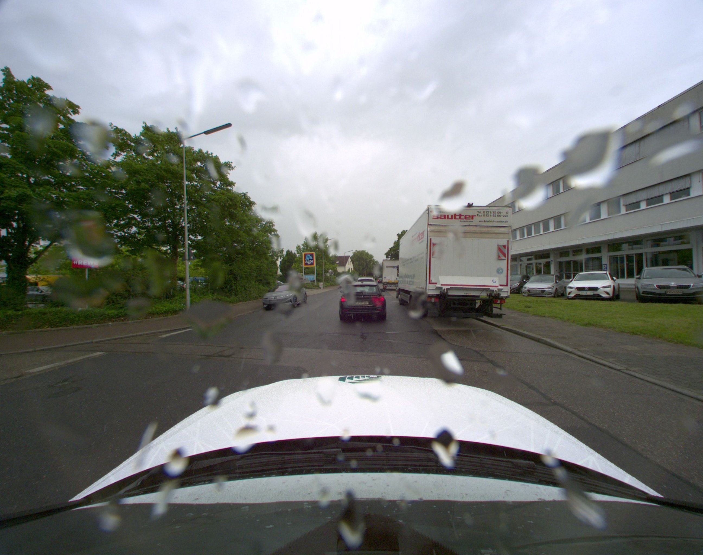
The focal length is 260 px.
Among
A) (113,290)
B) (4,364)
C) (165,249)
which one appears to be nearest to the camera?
(4,364)

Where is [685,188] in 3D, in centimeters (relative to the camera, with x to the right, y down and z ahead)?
(2079, -544, 1662)

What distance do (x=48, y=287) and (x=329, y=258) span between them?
4673 cm

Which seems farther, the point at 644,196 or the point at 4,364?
the point at 644,196

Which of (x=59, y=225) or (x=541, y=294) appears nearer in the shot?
(x=59, y=225)

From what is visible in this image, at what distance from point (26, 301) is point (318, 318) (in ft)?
37.3

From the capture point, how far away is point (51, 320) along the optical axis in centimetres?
902

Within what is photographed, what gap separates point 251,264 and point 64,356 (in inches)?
559

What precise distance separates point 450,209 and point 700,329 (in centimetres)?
630

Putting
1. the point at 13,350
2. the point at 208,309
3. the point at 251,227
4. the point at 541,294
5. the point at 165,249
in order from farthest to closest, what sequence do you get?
the point at 251,227, the point at 165,249, the point at 541,294, the point at 208,309, the point at 13,350

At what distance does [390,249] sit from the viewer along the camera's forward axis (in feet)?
211

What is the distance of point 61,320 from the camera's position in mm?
9159

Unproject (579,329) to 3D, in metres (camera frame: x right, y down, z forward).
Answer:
(6.20, 1.46, 7.32)

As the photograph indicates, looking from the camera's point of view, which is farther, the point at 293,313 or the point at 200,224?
the point at 200,224

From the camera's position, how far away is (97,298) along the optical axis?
34.4ft

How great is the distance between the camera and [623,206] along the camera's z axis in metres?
20.7

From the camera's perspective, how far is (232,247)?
21175 mm

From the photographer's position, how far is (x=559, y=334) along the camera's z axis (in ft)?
21.9

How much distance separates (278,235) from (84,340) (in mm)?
21473

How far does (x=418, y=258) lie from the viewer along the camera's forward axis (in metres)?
9.43

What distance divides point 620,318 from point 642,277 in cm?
648

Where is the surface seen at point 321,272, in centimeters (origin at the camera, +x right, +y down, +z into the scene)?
(-704, -61, 5257)

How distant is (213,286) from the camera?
17915 millimetres
